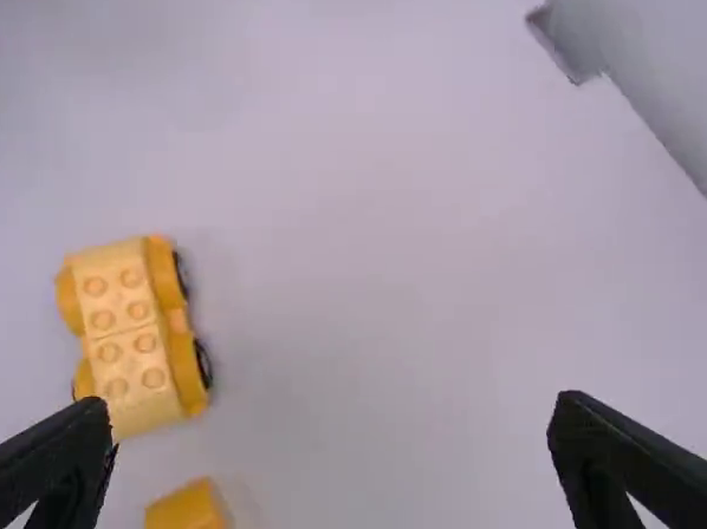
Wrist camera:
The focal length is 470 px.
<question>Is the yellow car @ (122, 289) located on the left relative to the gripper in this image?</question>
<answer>Yes</answer>
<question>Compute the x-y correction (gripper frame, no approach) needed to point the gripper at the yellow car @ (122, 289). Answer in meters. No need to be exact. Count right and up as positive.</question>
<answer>[-0.10, -0.04]</answer>
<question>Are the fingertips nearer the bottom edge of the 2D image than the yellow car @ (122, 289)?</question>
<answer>Yes</answer>
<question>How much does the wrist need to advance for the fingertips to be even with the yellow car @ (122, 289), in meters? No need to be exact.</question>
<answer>0.11</answer>
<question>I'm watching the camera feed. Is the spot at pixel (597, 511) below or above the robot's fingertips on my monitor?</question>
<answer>Below</answer>
